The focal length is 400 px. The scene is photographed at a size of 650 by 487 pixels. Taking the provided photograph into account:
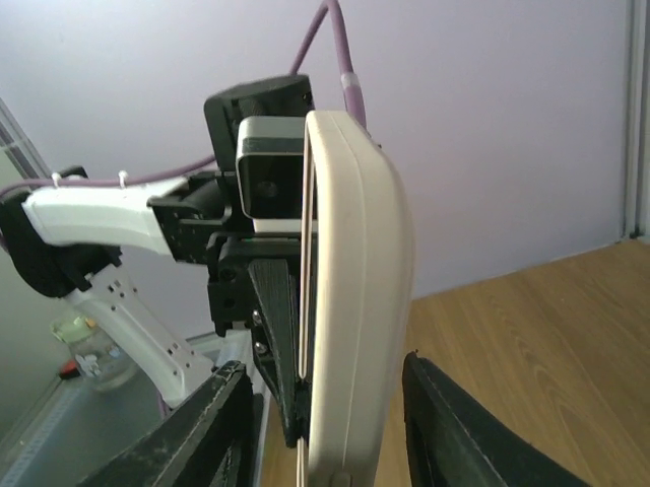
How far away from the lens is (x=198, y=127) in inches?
26.87

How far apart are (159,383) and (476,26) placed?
2.237 feet

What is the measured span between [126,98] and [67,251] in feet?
1.14

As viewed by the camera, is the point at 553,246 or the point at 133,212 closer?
the point at 133,212

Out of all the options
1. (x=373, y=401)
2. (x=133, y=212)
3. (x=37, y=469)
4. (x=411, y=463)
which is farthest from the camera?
(x=37, y=469)

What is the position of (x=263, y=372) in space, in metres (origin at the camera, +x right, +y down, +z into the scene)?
(-0.031, 0.064, 0.197)

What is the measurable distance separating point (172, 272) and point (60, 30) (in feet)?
1.47

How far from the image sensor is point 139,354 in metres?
0.47

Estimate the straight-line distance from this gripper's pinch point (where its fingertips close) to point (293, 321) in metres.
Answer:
0.08

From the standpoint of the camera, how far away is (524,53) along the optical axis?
0.63m

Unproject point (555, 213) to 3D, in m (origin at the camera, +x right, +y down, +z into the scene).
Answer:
(0.438, -0.061, 0.756)

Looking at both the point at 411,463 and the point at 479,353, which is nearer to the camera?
the point at 411,463

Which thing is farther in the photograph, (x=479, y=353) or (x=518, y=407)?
(x=479, y=353)

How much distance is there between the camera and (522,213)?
2.478ft

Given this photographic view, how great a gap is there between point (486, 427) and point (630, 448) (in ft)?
1.72

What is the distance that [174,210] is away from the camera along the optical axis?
0.995 ft

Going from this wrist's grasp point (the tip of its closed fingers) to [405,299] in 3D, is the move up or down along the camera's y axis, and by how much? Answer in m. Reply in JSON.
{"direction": "up", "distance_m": 0.025}

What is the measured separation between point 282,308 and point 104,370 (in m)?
0.81

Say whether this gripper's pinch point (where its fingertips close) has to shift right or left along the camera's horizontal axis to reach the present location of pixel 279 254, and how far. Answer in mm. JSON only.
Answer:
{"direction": "left", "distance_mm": 23}

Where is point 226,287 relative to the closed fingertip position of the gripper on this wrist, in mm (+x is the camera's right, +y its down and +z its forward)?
(-52, -11, 111)

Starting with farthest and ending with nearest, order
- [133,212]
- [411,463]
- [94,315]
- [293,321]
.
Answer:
[94,315] → [133,212] → [293,321] → [411,463]

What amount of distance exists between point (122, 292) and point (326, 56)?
0.46 metres

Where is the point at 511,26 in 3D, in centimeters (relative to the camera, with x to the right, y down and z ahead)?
(28.6, -33.8, 60.9)

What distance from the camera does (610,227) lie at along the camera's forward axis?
2.533ft

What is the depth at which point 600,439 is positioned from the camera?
449mm

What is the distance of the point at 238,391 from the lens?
8.2cm

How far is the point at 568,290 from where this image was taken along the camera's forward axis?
662 mm
